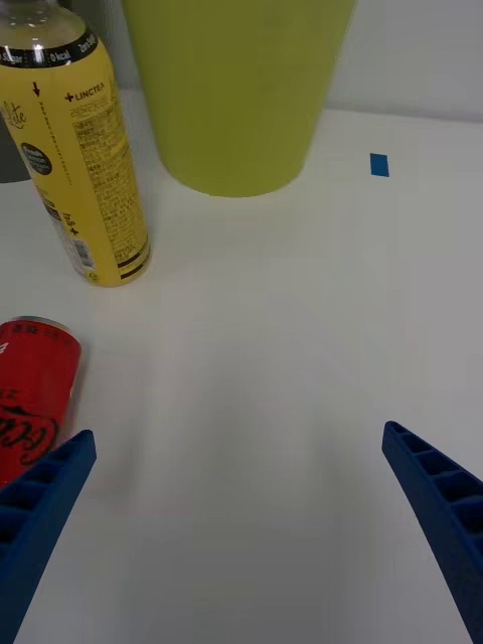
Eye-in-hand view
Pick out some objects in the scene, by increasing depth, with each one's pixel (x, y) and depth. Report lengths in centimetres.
1. yellow bottle: [59, 106], 19.2 cm
2. red soda can: [39, 357], 22.8 cm
3. yellow bottle: [235, 91], 28.8 cm
4. small blue square: [379, 163], 41.8 cm

